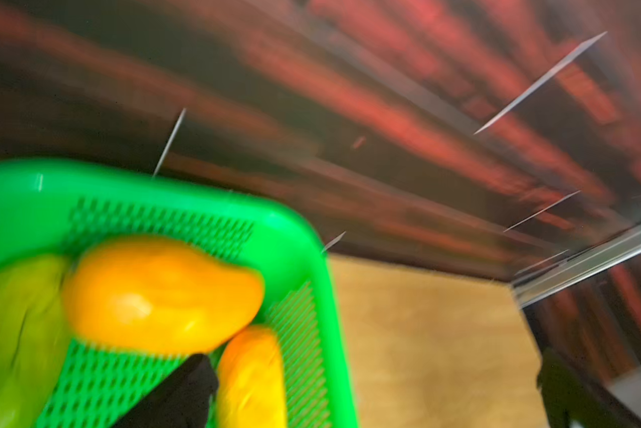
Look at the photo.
<question>What is the separation between the fingertips and the green basket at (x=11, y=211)? Roughly is fine. Spell it out.</question>
<answer>two hundred fifty-six millimetres</answer>
